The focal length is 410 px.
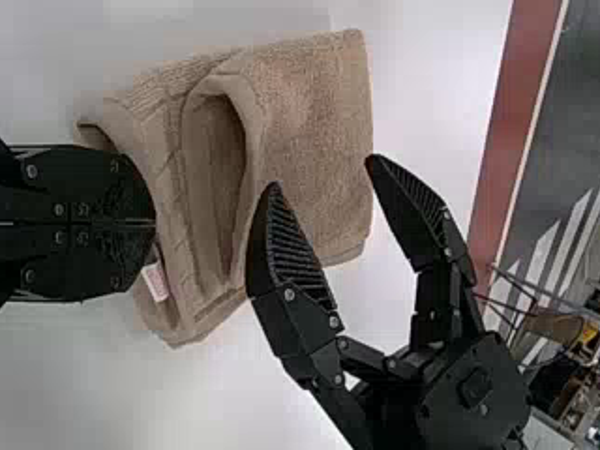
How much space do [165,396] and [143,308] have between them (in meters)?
0.11

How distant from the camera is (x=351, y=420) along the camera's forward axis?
188 mm

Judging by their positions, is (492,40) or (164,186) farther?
(492,40)

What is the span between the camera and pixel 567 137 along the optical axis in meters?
3.54

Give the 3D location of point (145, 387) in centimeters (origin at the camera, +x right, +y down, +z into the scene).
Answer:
(-12.2, 12.8, 31.5)

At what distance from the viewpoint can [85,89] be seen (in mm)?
208

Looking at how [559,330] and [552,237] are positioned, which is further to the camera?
[552,237]

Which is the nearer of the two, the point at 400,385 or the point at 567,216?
the point at 400,385

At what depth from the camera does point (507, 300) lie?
13.363 ft

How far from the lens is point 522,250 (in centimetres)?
390.6

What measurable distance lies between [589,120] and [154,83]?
4.60 metres

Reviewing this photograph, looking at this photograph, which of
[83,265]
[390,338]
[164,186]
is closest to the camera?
[83,265]

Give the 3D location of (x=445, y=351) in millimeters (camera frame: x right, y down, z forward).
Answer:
(76, 67, 215)

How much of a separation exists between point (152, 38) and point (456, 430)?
0.823 feet

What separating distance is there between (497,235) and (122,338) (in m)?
3.49

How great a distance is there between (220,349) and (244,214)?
16.0cm

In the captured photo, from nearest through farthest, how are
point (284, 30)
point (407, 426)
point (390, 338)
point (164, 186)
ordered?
point (407, 426) → point (164, 186) → point (284, 30) → point (390, 338)

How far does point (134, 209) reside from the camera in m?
0.17

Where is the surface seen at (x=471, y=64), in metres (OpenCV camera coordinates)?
(0.191, -0.179, 0.453)

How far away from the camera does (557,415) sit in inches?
296.62

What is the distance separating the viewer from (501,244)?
135.70 inches

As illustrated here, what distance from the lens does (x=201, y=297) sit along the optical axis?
0.28 m

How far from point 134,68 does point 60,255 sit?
13.0 centimetres
